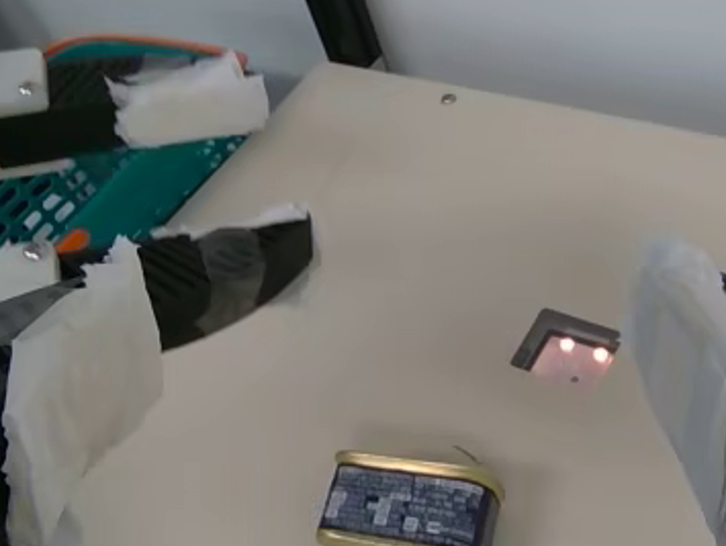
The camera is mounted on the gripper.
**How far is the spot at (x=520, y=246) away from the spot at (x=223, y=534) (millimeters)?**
289 millimeters

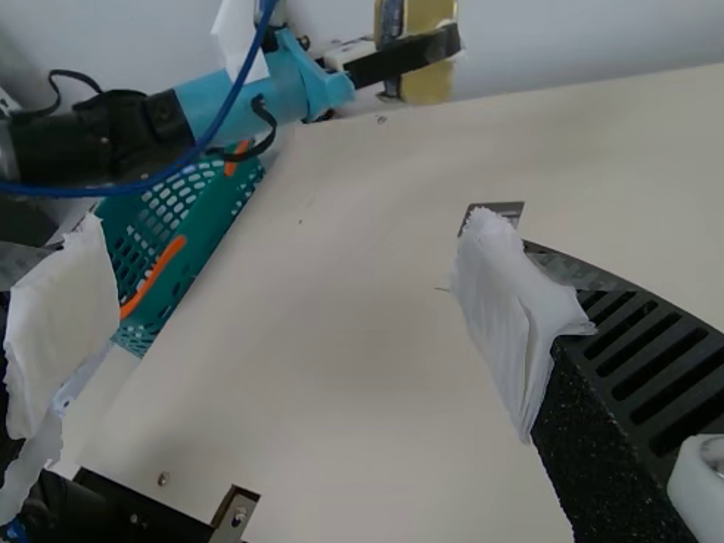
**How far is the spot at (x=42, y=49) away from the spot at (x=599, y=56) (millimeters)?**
1060 millimeters

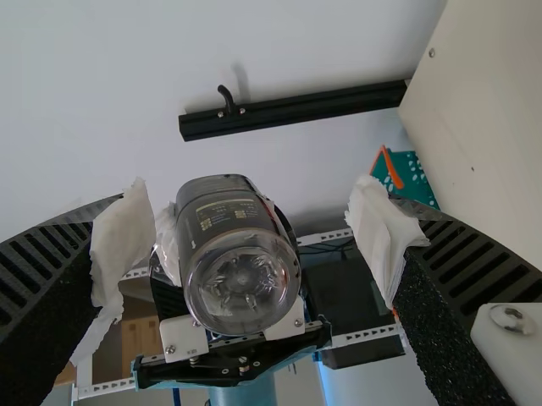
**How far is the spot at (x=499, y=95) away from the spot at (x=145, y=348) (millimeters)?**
1362 millimeters

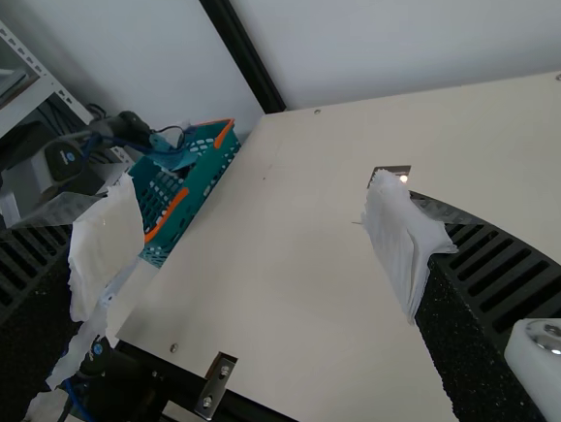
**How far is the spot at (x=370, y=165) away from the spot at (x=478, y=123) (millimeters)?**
178 millimeters

